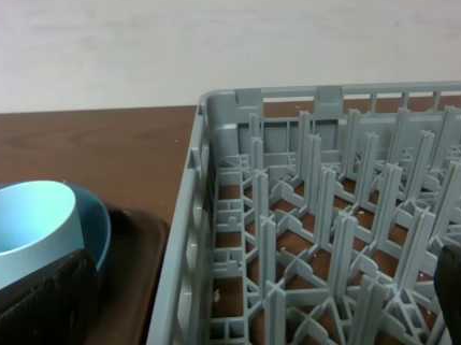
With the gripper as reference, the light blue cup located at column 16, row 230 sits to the left.
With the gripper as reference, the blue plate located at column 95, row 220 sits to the left.
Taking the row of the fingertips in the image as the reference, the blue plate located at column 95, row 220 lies above it.
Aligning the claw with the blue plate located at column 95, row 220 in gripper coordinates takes 14.2 cm to the left and 11.0 cm down.
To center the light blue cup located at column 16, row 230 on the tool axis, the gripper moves 18.9 cm to the left and 9.8 cm down.
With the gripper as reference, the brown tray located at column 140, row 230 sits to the left.
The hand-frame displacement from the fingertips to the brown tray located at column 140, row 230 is 11.8 cm to the left, 14.5 cm down and 20.8 cm forward.
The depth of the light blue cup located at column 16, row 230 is 26.9 cm.
